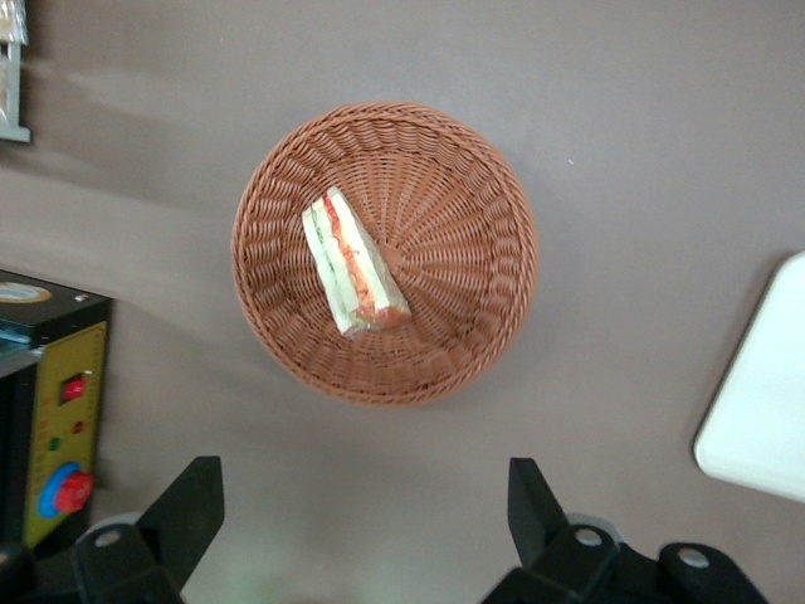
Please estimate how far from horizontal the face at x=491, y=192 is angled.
63°
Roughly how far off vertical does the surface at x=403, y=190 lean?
83°
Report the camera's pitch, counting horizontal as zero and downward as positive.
77°
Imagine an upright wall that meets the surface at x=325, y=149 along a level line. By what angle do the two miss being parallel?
31°
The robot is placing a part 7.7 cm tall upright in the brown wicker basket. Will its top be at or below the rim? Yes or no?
no
